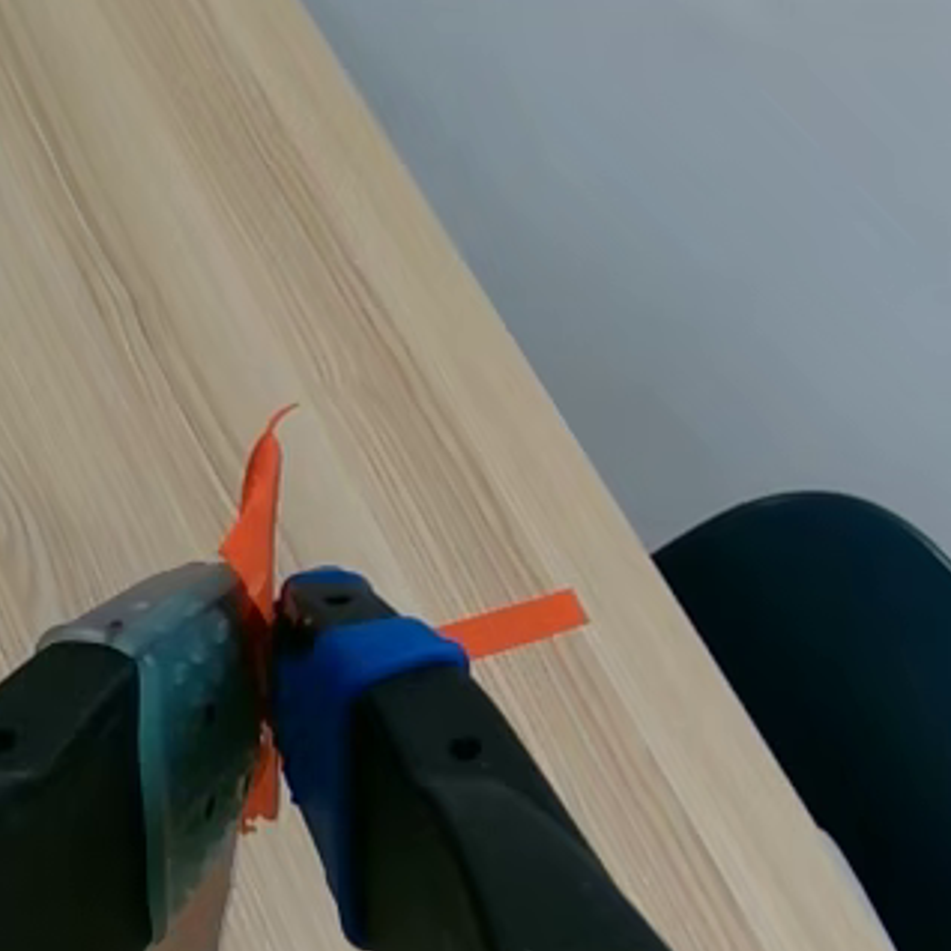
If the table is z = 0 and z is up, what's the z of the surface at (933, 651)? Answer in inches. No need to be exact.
approximately 2 inches
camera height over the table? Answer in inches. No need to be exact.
approximately 16 inches
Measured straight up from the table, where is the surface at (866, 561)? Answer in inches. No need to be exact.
approximately 2 inches
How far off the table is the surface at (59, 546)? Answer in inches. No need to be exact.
approximately 0 inches
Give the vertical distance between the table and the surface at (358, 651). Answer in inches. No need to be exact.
approximately 12 inches
